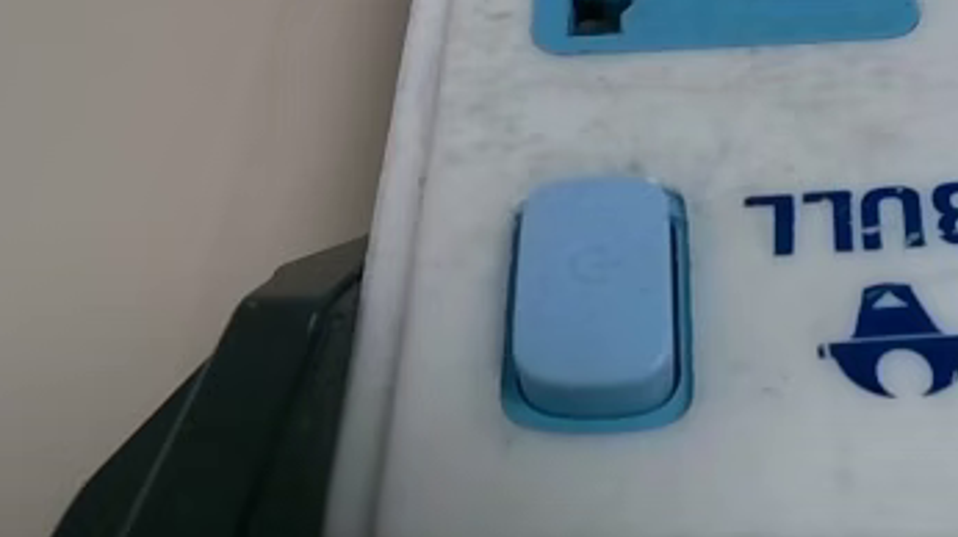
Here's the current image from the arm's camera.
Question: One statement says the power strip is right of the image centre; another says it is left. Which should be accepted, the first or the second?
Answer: The first.

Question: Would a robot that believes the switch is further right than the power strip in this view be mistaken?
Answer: Yes.

